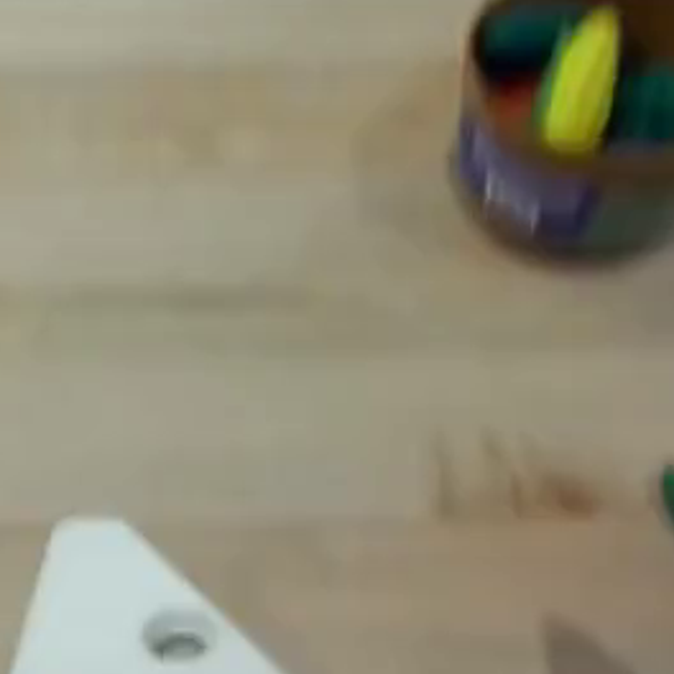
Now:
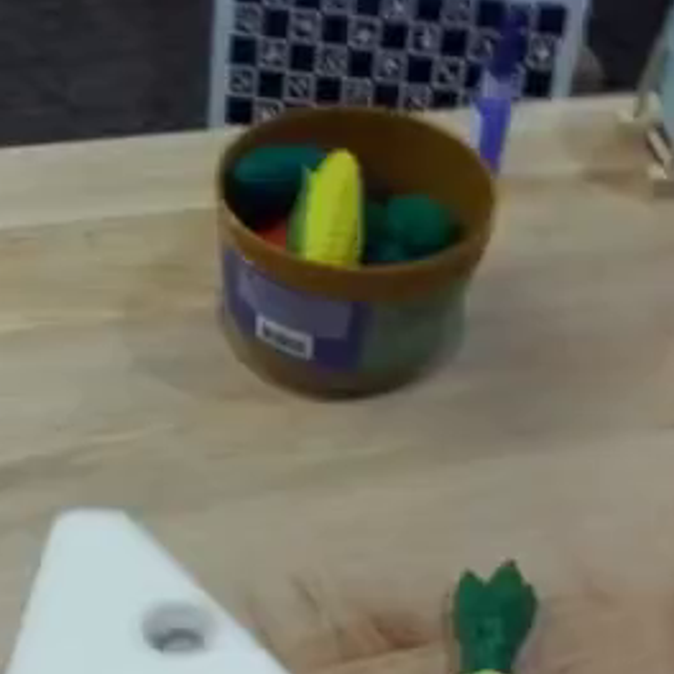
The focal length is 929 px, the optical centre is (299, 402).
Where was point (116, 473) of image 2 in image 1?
[331, 312]
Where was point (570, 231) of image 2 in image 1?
out of view
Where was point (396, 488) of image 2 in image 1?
[598, 366]
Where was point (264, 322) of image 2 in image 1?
[494, 181]
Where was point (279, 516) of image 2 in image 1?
[478, 376]
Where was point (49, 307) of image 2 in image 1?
[287, 139]
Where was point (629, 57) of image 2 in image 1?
out of view
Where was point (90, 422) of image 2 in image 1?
[313, 259]
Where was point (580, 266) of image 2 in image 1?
out of view
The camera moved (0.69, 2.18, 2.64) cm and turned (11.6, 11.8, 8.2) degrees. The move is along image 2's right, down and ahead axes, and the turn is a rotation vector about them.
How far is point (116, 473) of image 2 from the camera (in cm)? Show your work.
Same point in image 1: (331, 312)
Lens distortion: small
Corrected for the turn = (331, 312) rotated by (-11.6, -11.8, -8.2) degrees = (138, 511)
Parallax in y = 511 - 473 = 38 px
Pixels from centre = 511 - 402 = 109 px
Depth = (focal length * move down - pixels from centre * move ahead) / parallax = (929 * 2.18 - 109 * 2.64) / 38 = (2025.22 - 287.76) / 38 = 1737.46 / 38 = 45.7 cm
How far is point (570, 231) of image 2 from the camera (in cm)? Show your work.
Same point in image 1: out of view, so can't triangulate
Depth ≈ 60.6 cm
